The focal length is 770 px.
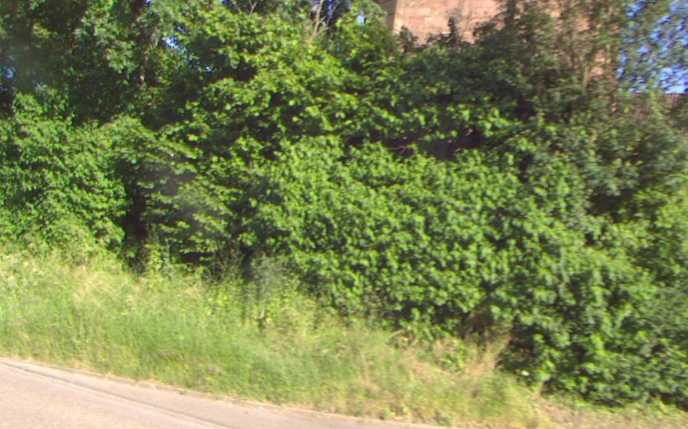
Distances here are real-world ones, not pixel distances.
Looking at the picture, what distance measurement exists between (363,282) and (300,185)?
1861mm

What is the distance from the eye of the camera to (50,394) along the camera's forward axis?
872cm

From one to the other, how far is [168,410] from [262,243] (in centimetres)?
495

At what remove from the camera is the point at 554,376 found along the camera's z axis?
30.9ft

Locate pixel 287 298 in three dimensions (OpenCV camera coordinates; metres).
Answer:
(-0.86, 1.23, 11.67)

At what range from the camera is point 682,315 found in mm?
9172

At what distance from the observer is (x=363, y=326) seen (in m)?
9.84

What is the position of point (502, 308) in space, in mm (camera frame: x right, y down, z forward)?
(2004, 1148, 9641)

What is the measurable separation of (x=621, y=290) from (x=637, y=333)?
0.54m

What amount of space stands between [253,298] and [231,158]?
3610 millimetres

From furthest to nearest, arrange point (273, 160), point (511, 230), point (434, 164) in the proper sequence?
point (273, 160)
point (434, 164)
point (511, 230)

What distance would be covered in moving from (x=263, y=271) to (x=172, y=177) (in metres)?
3.39

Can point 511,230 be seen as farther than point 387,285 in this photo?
No

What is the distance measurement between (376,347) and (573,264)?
2.67 metres

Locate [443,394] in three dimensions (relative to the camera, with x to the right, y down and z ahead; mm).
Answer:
(1187, 2046, 8954)

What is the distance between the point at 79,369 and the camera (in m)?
10.2

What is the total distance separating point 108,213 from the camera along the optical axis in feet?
52.9

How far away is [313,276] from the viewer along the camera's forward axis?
38.2ft

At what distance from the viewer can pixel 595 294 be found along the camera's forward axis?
29.6 feet

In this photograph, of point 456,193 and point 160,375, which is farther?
point 456,193

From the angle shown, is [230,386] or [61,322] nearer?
[230,386]

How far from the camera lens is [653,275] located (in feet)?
32.8

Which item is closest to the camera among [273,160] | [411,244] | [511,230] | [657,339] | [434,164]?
[657,339]
